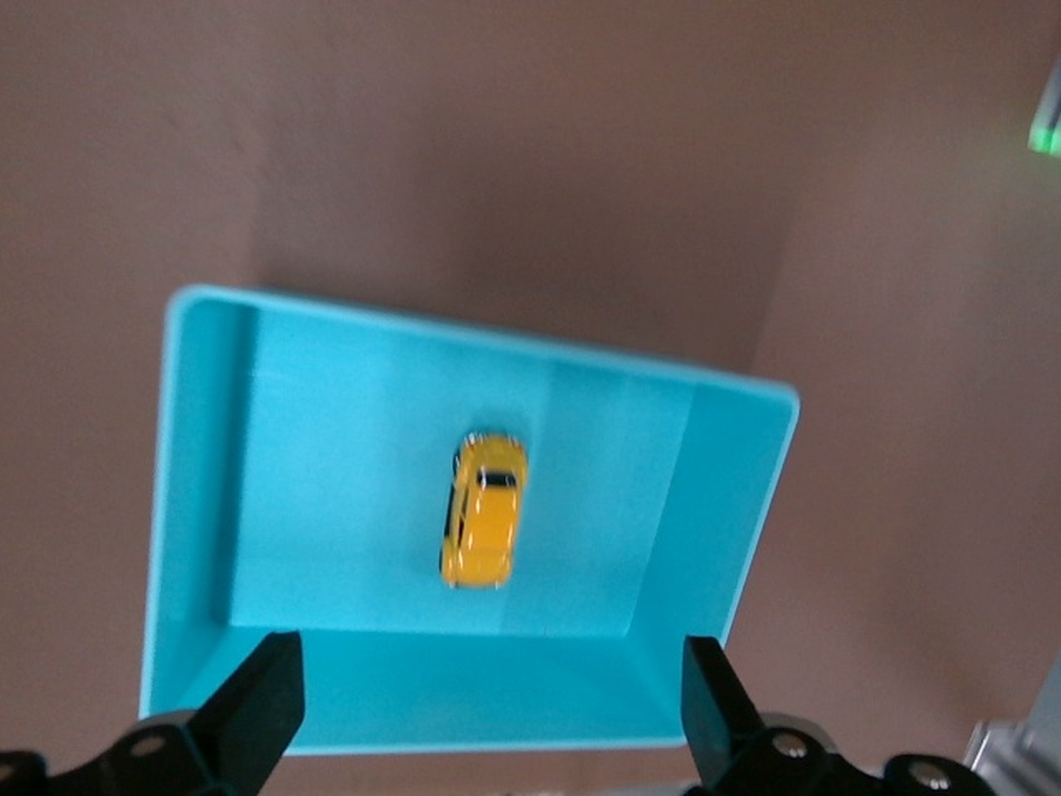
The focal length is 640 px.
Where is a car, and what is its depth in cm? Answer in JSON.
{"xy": [484, 509], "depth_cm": 39.0}
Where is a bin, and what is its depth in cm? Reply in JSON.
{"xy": [194, 498], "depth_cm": 31.9}
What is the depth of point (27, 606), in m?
0.376
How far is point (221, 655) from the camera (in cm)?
38.1
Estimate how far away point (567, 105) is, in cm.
36.7
